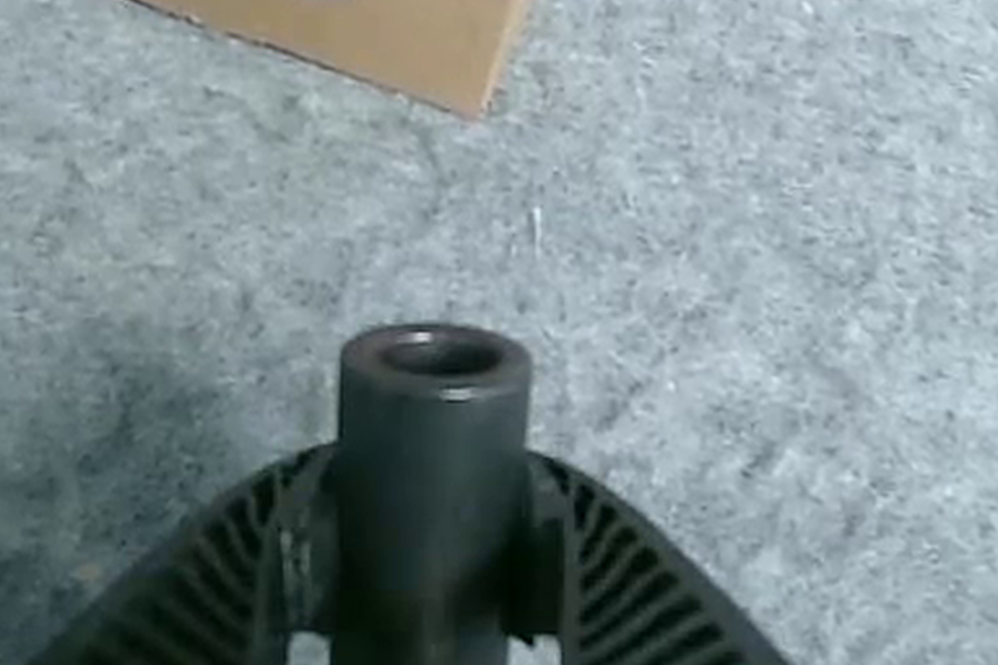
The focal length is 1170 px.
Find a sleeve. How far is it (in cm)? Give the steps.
Position in the image: (427, 609)
Opposite edges: (338, 524), (528, 519)
Span in pixels = sqrt((528 - 338)**2 + (524 - 519)**2) = 190 px
Real span ~ 1.9 cm
Depth = focal length * real span / span in pixels = 1170 * 1.9 / 190 = 11.7 cm
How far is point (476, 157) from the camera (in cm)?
24.6
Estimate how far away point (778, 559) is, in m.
0.20
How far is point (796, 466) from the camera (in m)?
0.21
